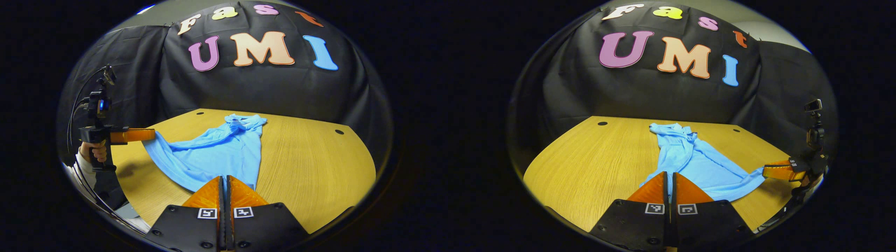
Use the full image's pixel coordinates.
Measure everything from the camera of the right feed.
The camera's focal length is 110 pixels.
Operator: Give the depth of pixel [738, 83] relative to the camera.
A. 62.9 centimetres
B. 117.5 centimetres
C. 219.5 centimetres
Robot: A.
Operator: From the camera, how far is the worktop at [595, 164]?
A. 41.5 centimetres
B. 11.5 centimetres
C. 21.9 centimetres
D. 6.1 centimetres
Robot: C.
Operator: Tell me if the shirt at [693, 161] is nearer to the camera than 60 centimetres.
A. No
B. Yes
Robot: B.
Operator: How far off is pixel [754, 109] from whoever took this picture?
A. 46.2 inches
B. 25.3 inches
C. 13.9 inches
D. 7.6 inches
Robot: B.
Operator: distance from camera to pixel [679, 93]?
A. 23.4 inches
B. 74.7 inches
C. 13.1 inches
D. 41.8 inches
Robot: A.
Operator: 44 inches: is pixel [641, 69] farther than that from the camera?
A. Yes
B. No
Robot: B.
